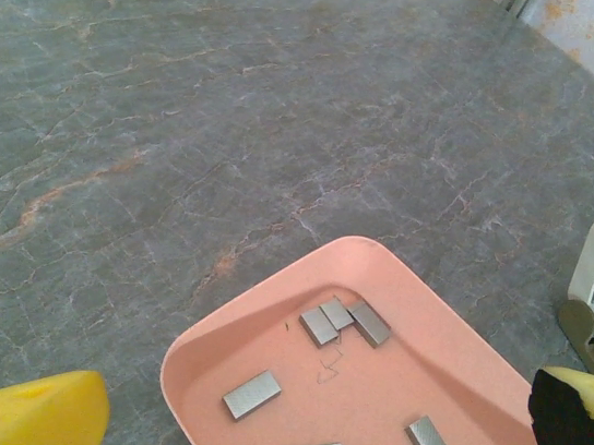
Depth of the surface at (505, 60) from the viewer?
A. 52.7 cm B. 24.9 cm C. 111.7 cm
A
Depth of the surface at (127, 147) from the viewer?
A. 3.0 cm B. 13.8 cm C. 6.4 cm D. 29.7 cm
D
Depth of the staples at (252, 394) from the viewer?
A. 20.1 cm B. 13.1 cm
A
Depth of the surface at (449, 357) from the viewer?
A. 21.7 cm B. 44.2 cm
A
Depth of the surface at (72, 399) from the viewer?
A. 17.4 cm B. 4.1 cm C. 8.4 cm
C
